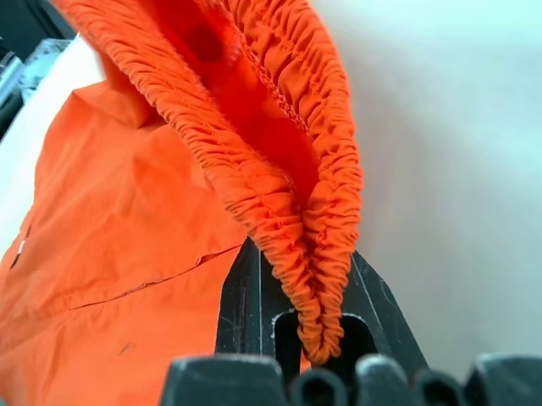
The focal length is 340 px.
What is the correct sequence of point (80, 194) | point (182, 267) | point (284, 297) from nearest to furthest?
point (284, 297) → point (182, 267) → point (80, 194)

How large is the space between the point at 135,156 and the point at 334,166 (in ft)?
0.59

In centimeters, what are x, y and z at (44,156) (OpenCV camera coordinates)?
(-22.5, -4.7, 33.5)

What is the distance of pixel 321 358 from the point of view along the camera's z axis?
61mm

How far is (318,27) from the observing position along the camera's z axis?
0.07 m

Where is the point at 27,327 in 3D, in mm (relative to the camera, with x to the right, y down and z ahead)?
(-149, 78, 205)

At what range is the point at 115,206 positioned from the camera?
0.21 m

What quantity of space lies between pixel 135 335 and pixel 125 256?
0.04 metres

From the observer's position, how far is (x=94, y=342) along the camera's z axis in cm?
17.9

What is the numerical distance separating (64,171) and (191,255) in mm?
176

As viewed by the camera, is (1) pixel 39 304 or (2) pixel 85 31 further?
(1) pixel 39 304

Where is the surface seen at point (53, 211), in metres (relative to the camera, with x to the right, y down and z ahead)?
(-0.167, 0.007, 0.259)

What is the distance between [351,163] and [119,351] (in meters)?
0.16

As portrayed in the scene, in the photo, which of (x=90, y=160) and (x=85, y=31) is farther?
(x=90, y=160)

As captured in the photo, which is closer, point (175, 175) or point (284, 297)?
point (284, 297)

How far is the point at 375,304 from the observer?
0.06 meters

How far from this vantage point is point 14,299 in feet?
0.76

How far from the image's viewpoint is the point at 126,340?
0.556 feet

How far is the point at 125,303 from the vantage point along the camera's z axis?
18.0 centimetres

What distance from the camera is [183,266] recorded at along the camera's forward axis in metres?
0.17

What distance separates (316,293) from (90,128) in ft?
0.96

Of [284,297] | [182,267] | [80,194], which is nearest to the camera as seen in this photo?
[284,297]
